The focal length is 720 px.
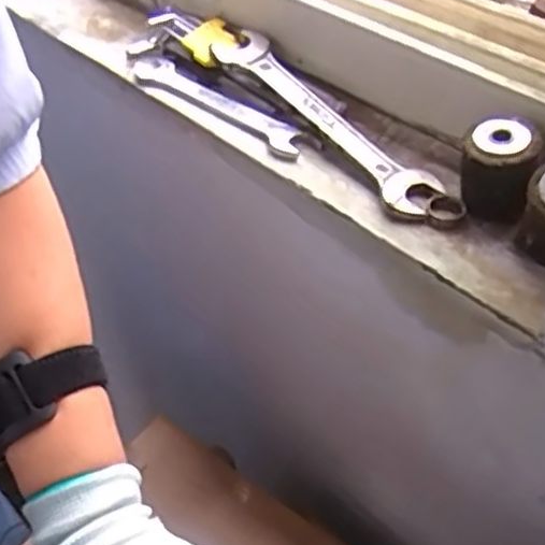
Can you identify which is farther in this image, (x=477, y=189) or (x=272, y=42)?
(x=272, y=42)

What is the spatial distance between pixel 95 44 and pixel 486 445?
0.393 metres

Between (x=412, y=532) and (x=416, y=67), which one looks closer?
(x=416, y=67)

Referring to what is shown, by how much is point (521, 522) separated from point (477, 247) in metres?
0.172

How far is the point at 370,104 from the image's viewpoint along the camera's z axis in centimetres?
46.7

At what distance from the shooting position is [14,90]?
31.5 centimetres

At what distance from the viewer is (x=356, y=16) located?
0.447 meters

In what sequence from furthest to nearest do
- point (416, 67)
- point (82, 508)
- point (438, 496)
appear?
point (438, 496) → point (416, 67) → point (82, 508)

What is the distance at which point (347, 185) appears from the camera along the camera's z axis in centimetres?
42.1

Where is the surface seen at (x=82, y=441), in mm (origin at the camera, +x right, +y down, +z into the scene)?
(-89, 79, 336)

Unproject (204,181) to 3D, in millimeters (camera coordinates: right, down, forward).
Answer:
(-47, -63, 502)

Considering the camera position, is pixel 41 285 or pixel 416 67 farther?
pixel 416 67

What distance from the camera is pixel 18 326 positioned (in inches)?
13.30

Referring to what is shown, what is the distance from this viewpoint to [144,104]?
50.7cm

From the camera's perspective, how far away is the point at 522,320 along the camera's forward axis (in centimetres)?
34.6

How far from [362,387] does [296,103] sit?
193 mm

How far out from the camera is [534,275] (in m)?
0.367

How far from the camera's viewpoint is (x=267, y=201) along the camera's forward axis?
458 millimetres

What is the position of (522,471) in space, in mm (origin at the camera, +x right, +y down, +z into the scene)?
(138, 110, 400)

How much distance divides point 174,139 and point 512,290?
252 millimetres

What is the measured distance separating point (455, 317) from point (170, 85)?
25.8cm

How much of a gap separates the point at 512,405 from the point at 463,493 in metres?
0.109

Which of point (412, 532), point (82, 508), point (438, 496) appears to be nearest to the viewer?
point (82, 508)
